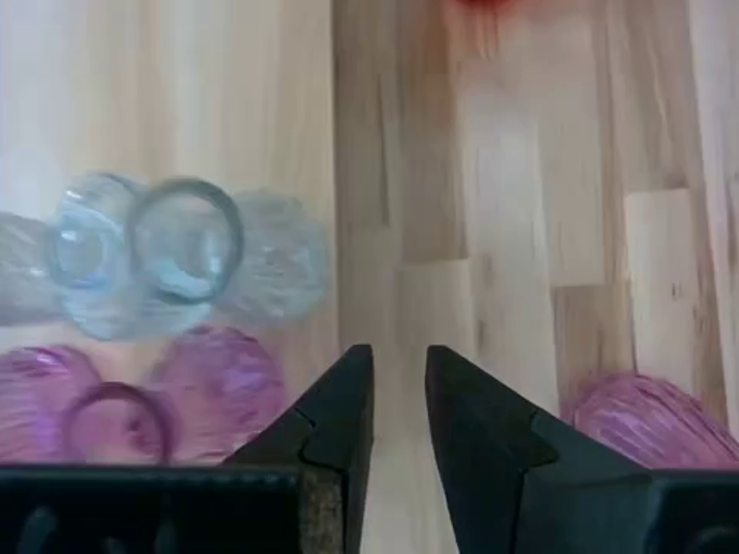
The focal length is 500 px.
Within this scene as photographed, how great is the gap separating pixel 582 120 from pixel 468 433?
260mm

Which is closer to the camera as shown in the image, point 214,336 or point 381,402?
point 214,336

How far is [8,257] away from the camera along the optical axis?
19.9 cm

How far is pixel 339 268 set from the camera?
0.257 m

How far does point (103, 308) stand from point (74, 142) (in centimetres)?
13.3

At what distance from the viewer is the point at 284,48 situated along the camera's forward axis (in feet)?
0.853

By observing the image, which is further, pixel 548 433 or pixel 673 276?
pixel 673 276

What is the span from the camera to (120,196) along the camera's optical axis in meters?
0.190

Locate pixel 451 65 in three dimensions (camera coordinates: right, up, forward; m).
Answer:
(0.048, 0.125, 0.295)

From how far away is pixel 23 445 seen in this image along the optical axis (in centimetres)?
21.0

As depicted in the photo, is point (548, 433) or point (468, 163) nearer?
point (548, 433)

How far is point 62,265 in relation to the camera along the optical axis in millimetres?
186

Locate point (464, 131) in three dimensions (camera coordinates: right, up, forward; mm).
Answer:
(55, 85, 293)

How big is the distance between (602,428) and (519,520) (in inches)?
9.11

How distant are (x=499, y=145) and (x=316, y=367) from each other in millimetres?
164

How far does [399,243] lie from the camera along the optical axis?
0.965 ft

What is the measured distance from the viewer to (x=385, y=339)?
293 millimetres
